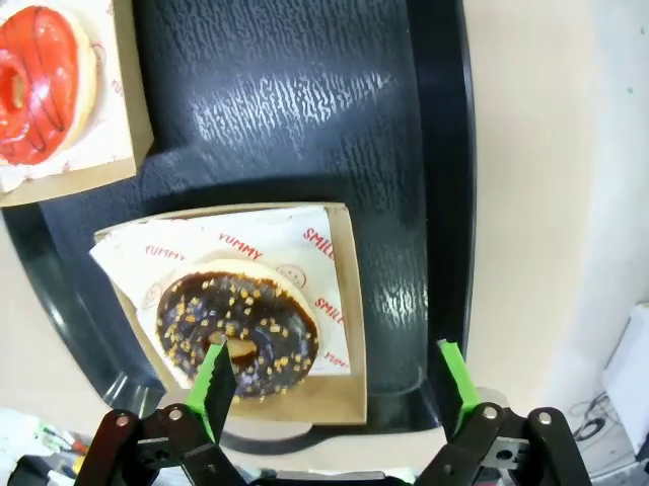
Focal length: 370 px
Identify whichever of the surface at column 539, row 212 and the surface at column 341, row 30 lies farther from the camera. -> the surface at column 539, row 212
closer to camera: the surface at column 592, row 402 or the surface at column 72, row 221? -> the surface at column 72, row 221
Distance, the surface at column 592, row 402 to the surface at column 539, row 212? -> 1854 mm
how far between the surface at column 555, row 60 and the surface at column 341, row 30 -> 107 mm
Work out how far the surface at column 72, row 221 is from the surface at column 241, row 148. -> 134 mm
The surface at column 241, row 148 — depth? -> 174 mm
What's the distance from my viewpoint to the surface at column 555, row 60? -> 140 mm
